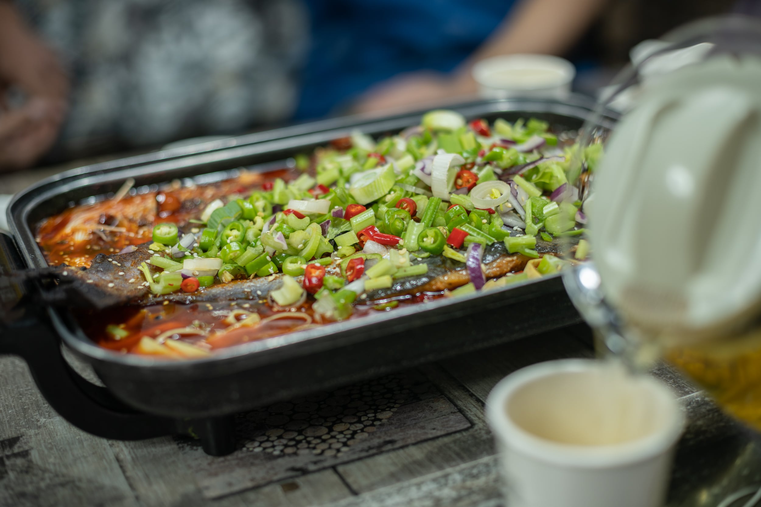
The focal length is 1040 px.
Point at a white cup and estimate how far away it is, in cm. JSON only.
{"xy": [524, 76], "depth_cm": 84.8}
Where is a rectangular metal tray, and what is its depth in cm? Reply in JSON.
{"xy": [313, 344], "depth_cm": 52.0}
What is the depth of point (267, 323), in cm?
56.5
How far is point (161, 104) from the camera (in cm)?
105.3
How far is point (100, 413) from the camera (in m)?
0.551
